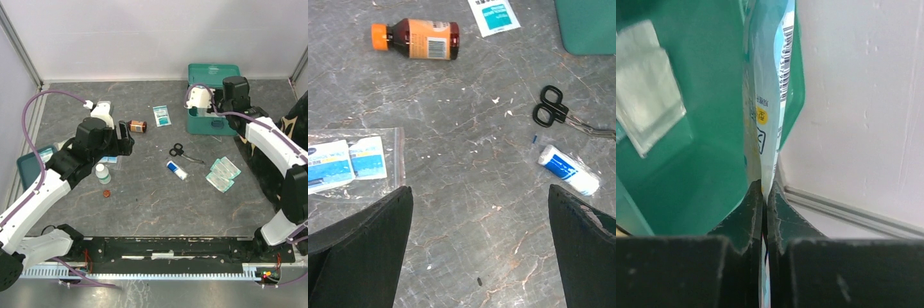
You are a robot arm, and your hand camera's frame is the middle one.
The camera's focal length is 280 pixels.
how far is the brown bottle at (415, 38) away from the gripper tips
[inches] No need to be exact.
The brown bottle at (415, 38) lies roughly 10 in from the fingertips.
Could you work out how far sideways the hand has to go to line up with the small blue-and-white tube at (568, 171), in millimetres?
The side offset from the fingertips to the small blue-and-white tube at (568, 171) works out to 113 mm right.
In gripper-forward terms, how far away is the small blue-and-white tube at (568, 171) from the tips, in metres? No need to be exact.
Only counting the approach direction, the small blue-and-white tube at (568, 171) is forward of the fingertip plane by 0.14 m.
